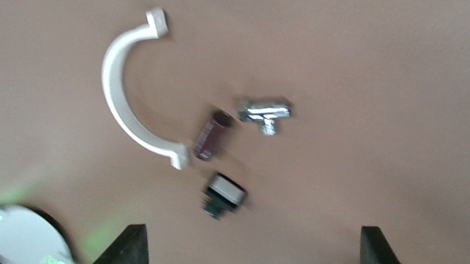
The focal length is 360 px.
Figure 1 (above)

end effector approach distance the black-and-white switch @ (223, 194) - 28.9 centimetres
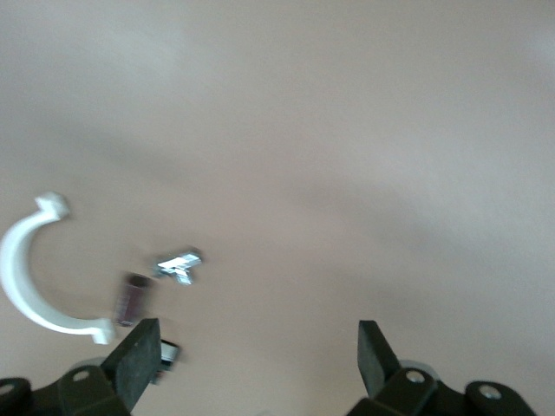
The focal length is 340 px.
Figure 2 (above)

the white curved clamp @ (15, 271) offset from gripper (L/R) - 31.8 centimetres to the left
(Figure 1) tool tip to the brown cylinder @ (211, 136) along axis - 27.2 centimetres
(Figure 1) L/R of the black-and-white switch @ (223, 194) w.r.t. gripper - left
